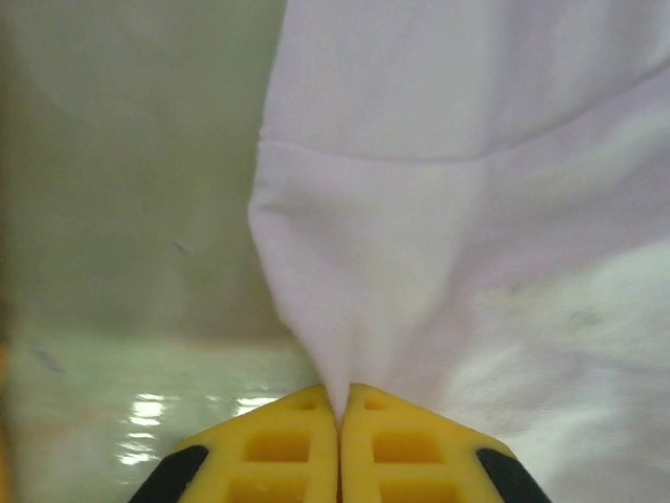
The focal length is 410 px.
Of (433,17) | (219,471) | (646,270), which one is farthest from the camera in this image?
(646,270)

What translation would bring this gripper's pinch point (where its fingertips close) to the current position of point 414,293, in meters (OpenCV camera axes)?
(0.021, -0.018, 0.020)

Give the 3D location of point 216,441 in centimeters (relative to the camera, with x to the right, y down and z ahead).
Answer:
(-1.9, 3.1, 6.6)

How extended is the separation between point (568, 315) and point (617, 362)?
0.082 ft

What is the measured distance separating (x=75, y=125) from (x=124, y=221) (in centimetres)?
2.4

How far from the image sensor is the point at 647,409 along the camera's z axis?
0.131 metres

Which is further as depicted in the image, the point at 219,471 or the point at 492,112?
the point at 492,112

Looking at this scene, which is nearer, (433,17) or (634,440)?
(433,17)

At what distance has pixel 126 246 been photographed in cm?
10.0

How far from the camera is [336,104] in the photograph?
101 millimetres

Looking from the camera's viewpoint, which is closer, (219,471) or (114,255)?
(219,471)

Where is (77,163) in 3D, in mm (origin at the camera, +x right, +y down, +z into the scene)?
(-60, -20, 95)

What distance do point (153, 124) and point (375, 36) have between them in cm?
5.6

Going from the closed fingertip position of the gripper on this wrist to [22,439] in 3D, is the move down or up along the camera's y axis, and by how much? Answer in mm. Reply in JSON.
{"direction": "down", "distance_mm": 19}

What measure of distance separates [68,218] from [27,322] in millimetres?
28

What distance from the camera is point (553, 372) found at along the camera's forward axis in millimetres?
124

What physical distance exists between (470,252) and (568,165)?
35mm

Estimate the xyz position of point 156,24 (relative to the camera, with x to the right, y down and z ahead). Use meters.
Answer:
(-0.040, -0.051, 0.091)

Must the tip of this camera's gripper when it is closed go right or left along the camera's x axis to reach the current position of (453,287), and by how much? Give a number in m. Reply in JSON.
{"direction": "right", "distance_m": 0.032}

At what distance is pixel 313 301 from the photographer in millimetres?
110

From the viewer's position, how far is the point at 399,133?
0.343 ft

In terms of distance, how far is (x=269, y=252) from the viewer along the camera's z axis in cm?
10.5

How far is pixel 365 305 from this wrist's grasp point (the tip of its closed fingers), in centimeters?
2.5

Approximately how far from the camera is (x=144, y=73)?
0.305 feet

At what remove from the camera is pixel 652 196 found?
4.52 inches

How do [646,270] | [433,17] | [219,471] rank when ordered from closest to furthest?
1. [219,471]
2. [433,17]
3. [646,270]

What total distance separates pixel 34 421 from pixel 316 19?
0.405ft
